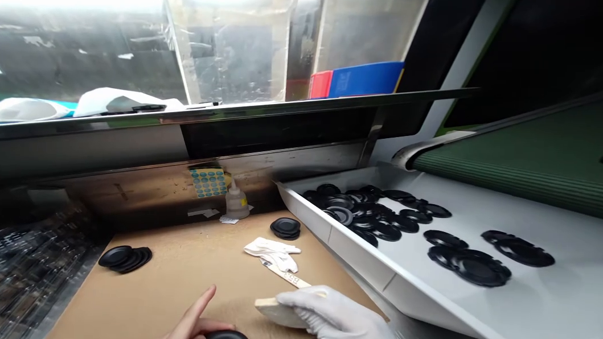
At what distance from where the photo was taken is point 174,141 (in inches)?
15.18

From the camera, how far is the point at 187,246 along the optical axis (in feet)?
1.12

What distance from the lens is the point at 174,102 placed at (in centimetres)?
26.9

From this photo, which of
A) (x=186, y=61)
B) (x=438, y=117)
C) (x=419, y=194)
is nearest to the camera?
(x=186, y=61)

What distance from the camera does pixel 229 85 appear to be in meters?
0.37

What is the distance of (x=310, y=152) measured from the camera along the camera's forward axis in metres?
0.57

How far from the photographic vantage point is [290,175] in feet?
1.98

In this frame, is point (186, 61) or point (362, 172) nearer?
point (186, 61)

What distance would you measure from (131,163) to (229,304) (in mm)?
439

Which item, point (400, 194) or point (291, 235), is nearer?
point (291, 235)

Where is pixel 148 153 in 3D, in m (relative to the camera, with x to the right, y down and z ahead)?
(-0.362, -0.056, 0.351)

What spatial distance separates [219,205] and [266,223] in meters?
0.17

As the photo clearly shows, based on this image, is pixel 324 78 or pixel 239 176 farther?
pixel 239 176

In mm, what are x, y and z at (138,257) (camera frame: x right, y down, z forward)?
(-329, 249, 271)

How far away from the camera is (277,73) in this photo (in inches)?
16.23

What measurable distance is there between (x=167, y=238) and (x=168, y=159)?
275 mm

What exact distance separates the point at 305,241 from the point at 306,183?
0.25 metres

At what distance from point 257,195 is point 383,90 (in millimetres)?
419

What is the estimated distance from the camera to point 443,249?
1.482 feet

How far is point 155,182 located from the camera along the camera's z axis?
0.37 meters

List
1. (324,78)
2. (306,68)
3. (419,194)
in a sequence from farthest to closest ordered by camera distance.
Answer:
(419,194)
(306,68)
(324,78)

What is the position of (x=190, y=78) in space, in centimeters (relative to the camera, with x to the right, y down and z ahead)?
(-21.1, -23.9, 32.1)

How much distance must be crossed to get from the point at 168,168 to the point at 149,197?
0.420 feet
